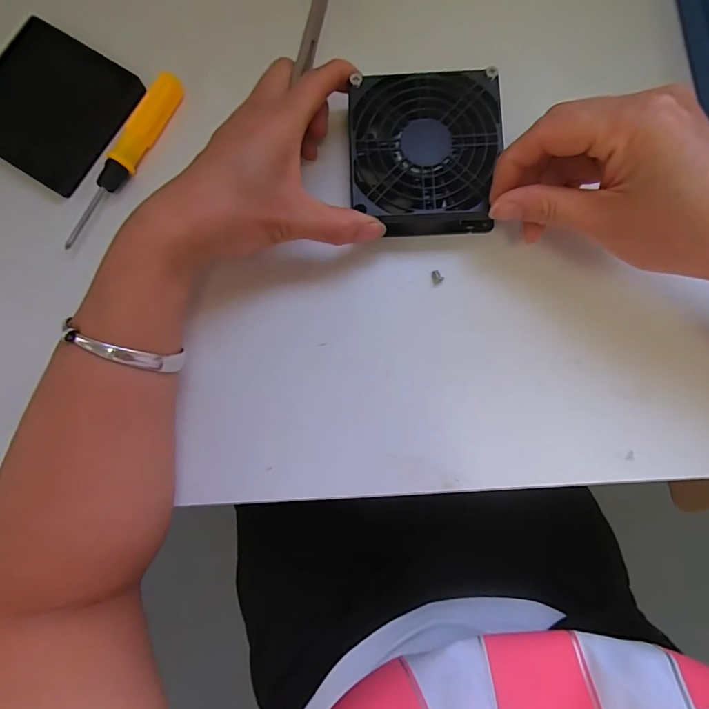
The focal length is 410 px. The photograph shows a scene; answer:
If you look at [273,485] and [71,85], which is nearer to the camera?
[273,485]

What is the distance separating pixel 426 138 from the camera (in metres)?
0.245

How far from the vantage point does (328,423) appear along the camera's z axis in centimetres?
26.2

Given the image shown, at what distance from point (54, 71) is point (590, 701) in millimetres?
508

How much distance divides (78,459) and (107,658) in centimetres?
9.7

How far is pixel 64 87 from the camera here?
0.925 ft

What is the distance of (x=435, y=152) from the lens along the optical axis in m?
0.244

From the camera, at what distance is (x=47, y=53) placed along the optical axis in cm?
28.3

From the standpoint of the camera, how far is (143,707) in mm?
199

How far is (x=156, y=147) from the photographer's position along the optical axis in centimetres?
28.1

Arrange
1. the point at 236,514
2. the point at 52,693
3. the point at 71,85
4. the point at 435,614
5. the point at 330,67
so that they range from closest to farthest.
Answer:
the point at 52,693 < the point at 330,67 < the point at 71,85 < the point at 435,614 < the point at 236,514

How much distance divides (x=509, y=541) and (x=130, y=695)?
34.3 centimetres

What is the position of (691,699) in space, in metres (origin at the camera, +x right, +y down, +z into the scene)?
(0.161, 0.165, 0.194)

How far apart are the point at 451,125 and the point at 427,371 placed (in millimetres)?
150

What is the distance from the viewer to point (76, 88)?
283 millimetres

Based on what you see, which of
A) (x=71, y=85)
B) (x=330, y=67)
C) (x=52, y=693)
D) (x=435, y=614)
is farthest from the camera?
(x=435, y=614)

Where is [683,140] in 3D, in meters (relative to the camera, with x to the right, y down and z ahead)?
(0.139, -0.090, 0.172)

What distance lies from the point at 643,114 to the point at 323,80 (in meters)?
0.163

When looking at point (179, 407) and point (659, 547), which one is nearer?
point (179, 407)

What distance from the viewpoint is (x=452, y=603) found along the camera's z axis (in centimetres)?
38.0

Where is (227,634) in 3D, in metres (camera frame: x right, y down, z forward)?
(-0.142, 0.313, 0.453)

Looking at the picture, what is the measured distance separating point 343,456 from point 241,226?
149mm

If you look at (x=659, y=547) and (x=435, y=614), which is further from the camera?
(x=659, y=547)
